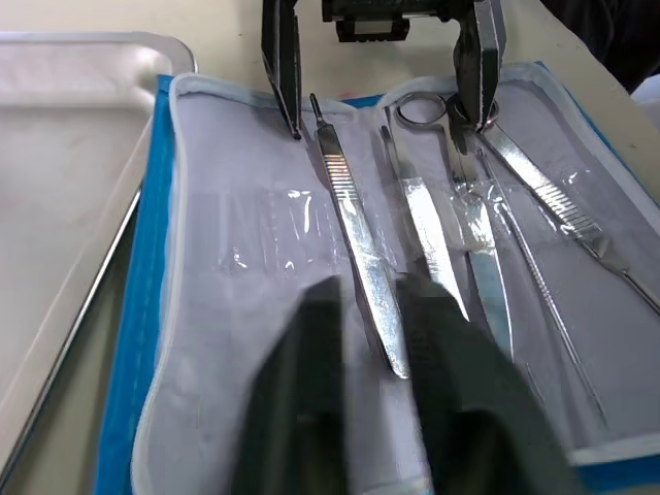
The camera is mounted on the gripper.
Q: Tell me the distance from the viewpoint to the instruments near (425, 220). No need to be exact. Write numbers in words.
A: fourteen centimetres
Q: How far does the surface at (522, 123) lie from the point of view of this shot? No need to be exact. Write numbers in words.
A: eighteen centimetres
Q: Tell me which of the surface at (270, 208) and the surface at (265, 126) is more distant from the lens.
A: the surface at (265, 126)
Q: What's farther from the viewpoint: the surface at (332, 136) or the surface at (580, 444)?
A: the surface at (332, 136)
Q: I'd like to know the distance between the surface at (598, 456) and the instruments near (425, 220). No need to be exact. Write numbers in words.
A: eight centimetres
Q: how far away is the surface at (398, 263) from the camera in this shot
No need to be exact. Write numbers in words.
A: twelve centimetres
Q: Estimate the distance from the camera to the surface at (598, 456). No need to be exact. Write numbers in words.
A: ten centimetres
